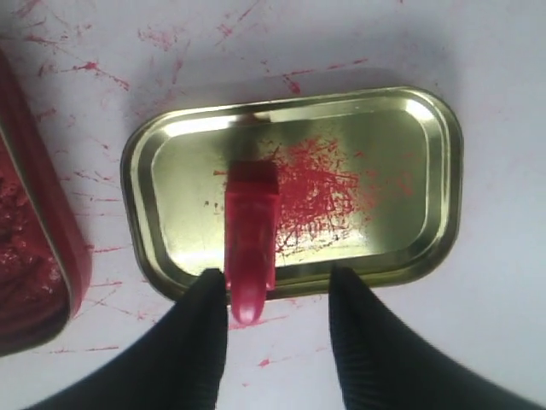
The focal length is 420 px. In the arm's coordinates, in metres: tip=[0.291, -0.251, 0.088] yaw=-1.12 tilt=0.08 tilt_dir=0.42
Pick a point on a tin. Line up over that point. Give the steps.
Tin: pixel (368, 160)
Where the gripper would land: (276, 247)
Offset right in the picture ≈ 0.040 m
Offset up in the picture ≈ 0.025 m
Picture right, in the arm's axes = (cos(yaw), sin(yaw)) = (cos(-1.12), sin(-1.12)) = (0.436, -0.900)
Picture up, in the arm's axes = (-sin(yaw), cos(yaw)) = (0.900, 0.436)
Move = offset right × picture right + offset up × picture up = 0.040 × (0.436, -0.900) + 0.025 × (0.900, 0.436) = (0.040, -0.025) m
New position = tip + move = (0.291, -0.251) + (0.040, -0.025) = (0.331, -0.276) m
Distance to move = √(0.040² + (-0.025)²) = 0.047 m
Already lined up (within 0.02 m)? 0.047 ≥ 0.02, so no
